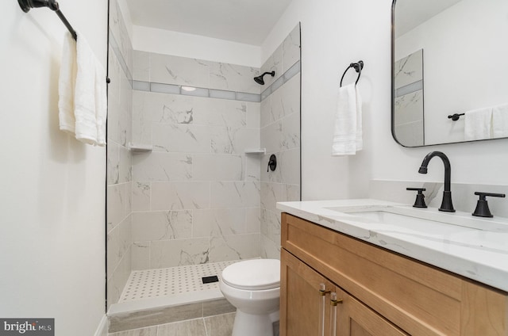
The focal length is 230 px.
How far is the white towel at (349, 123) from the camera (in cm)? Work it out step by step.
Endpoints: (347, 84), (347, 155)
Real size ≈ 37.3 cm
Size in the image = 155 - 84 = 71 px
Distance from the camera = focal length · real size / size in the image = 230 · 37.3 / 71 = 120.8 cm
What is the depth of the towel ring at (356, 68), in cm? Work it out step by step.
Endpoints: (362, 60), (340, 87)
Real size ≈ 19.0 cm
Size in the image = √((362 - 340)² + (87 - 60)²) = 35 px
Distance from the camera = focal length · real size / size in the image = 230 · 19.0 / 35 = 124.9 cm
